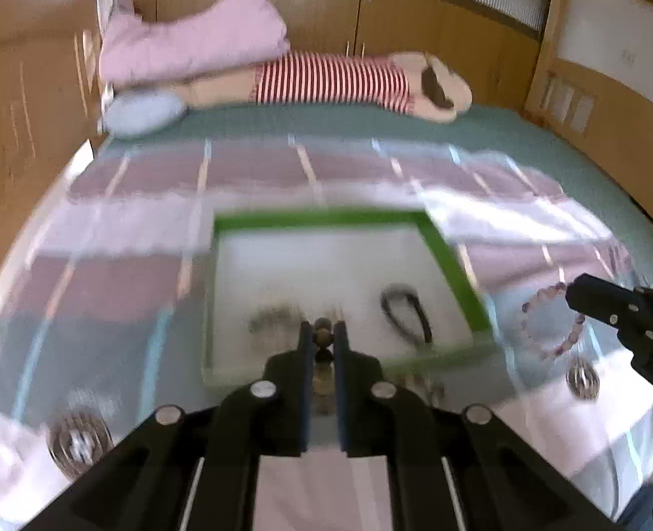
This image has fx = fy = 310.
600 millimetres — is the spot at pixel (473, 22) closer than that to the camera? True or false? false
Determine whether the spot at pixel (397, 38) is located at a distance greater than 2000 millimetres from the camera. True or false? false
Assess if the spot at pixel (523, 266) is at a larger distance from the camera than the spot at pixel (120, 148). True or false? false
how far is the spot at pixel (304, 283) from the spot at pixel (172, 413) in real life
A rough figure will do. 318 millimetres
Give the depth of the spot at pixel (304, 283) relative to the camera. A rough figure will do. 384 millimetres
Checking: how far is the spot at pixel (172, 413) from my camera right now? A rough figure will do. 66 millimetres
Using depth, how far is the spot at pixel (275, 181) from the spot at pixel (120, 148)? A rough figure will do. 443 millimetres
The spot at pixel (275, 181): more than 400 millimetres from the lens or not? True or false? true
